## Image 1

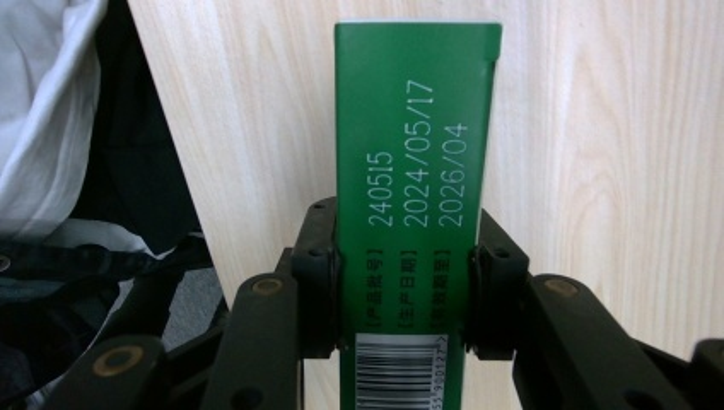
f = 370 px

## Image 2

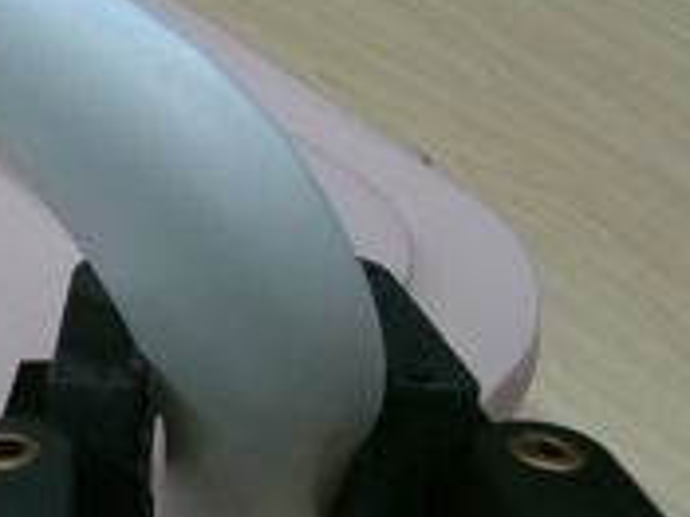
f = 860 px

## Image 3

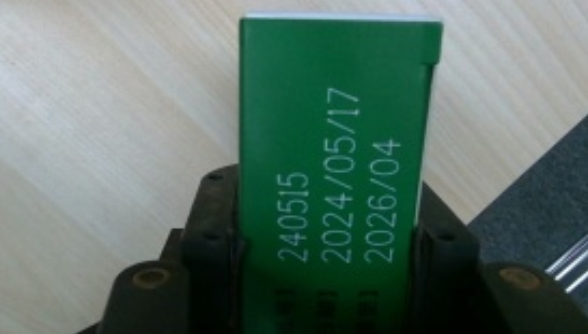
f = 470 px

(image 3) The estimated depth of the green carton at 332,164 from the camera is 7 cm.
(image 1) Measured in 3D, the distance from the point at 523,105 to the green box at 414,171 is 18 cm.
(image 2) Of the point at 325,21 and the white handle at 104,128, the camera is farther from the point at 325,21.
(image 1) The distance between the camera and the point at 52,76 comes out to 21 cm.
